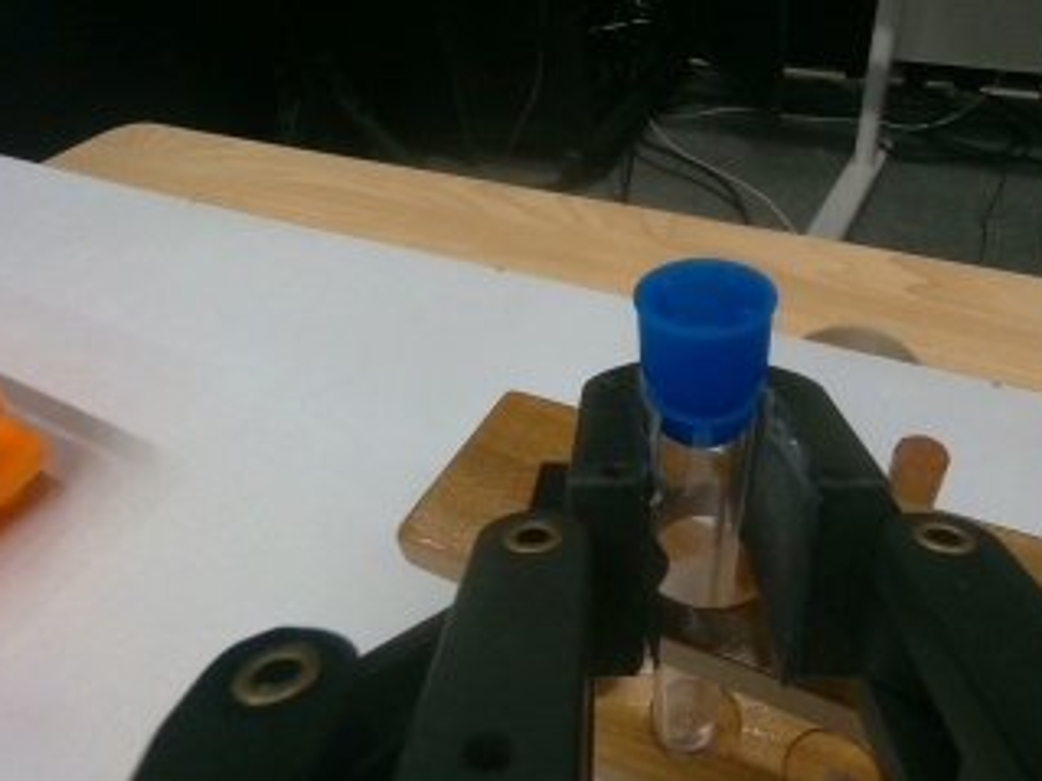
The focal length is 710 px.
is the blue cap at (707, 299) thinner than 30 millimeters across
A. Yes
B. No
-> A
